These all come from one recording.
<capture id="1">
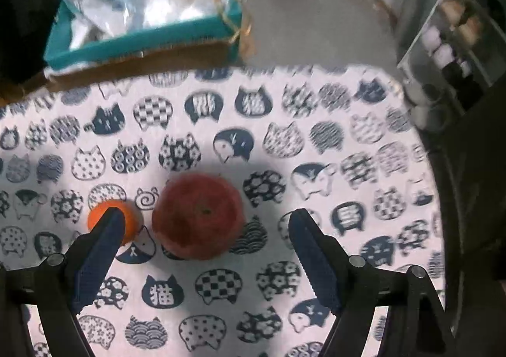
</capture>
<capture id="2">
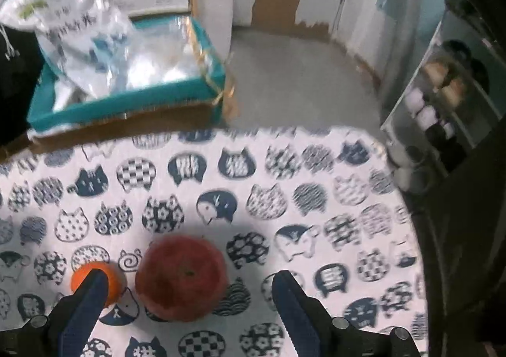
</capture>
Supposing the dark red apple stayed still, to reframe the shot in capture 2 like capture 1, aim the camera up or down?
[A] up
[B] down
[B] down
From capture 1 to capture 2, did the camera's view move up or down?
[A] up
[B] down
[A] up
